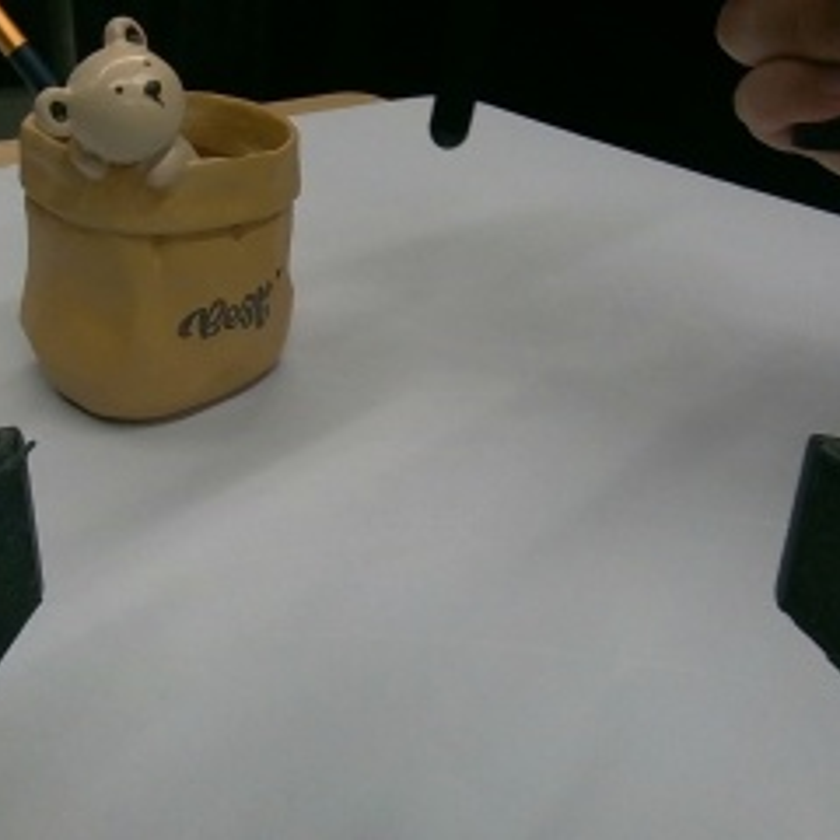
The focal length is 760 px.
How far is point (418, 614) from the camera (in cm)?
18.1
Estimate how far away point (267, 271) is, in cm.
22.5
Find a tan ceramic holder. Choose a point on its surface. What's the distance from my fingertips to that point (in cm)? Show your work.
Where the fingertips would meet: at (394, 471), depth ≈ 11.4 cm
Tan ceramic holder: at (155, 306), depth ≈ 20.5 cm
Ahead = object depth − fingertip depth = 20.5 − 11.4 = 9.1 cm
Right of the fingertips ≈ -5.7 cm
Down from the fingertips ≈ -3.8 cm
Straight-line distance = √(ahead² + right² + down²) = √(9.1² + (-5.7)² + (-3.8)²) = 11.4 cm
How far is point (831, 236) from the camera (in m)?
0.45
